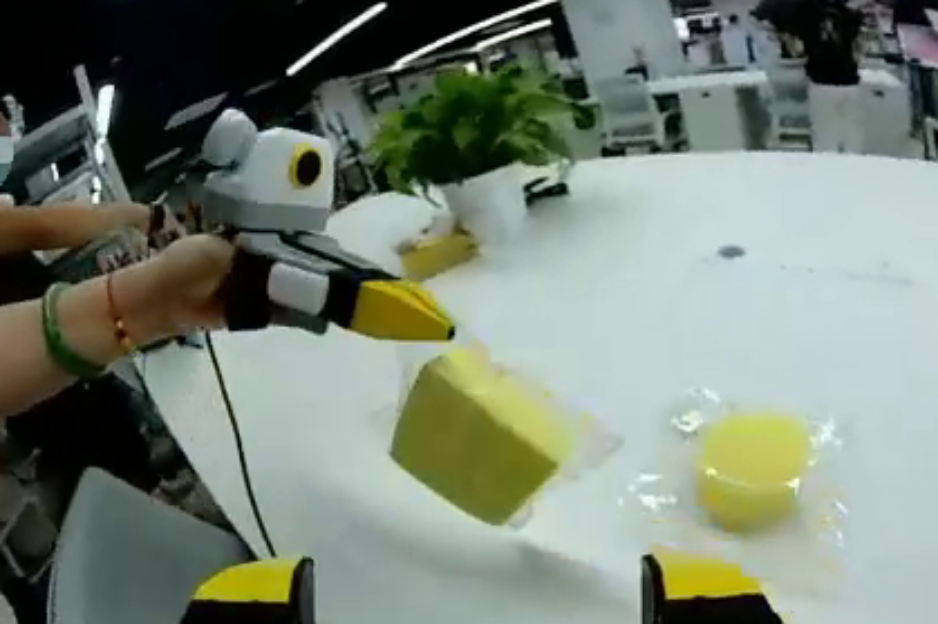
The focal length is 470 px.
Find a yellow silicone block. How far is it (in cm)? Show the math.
Position in the image: (480, 439)
Endpoints: (412, 389), (545, 481)
Apparent span = √((545 - 412)² + (481 - 389)²) = 162 px
True span ≈ 8.2 cm
Distance = focal length × true span / apparent span = 470 × 8.2 / 162 = 23.8 cm
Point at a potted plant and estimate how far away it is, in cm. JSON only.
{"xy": [464, 139], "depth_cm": 67.9}
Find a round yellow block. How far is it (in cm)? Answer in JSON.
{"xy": [753, 464], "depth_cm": 24.5}
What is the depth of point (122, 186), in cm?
172.5
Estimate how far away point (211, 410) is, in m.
0.652
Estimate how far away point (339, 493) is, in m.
0.408
